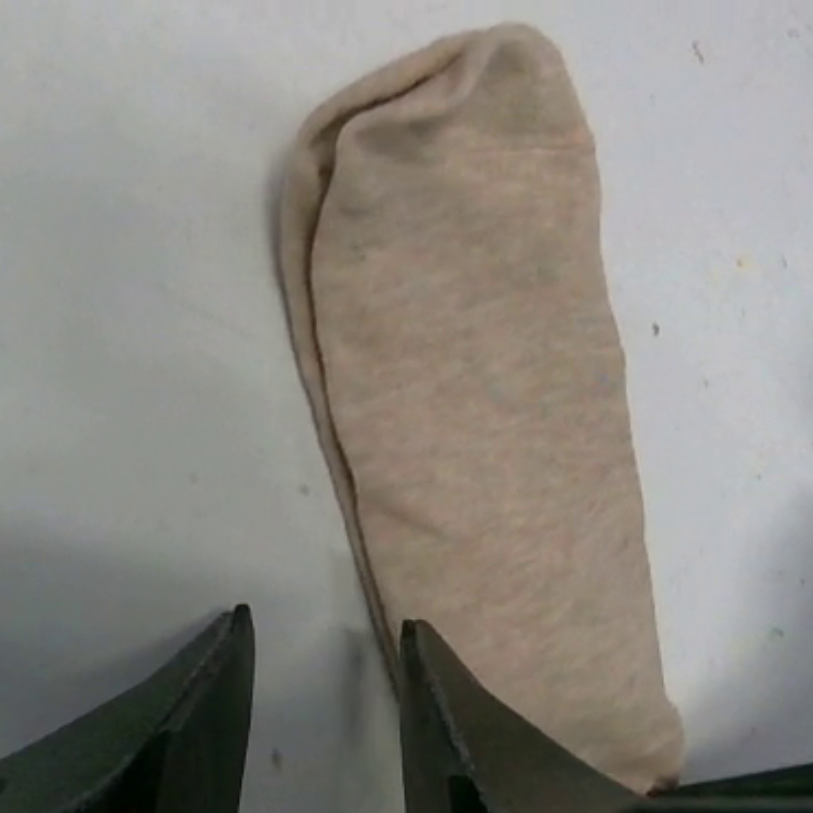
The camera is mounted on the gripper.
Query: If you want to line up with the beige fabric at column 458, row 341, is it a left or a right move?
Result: Right
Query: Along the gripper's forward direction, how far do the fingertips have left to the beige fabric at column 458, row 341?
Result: 6.1 cm
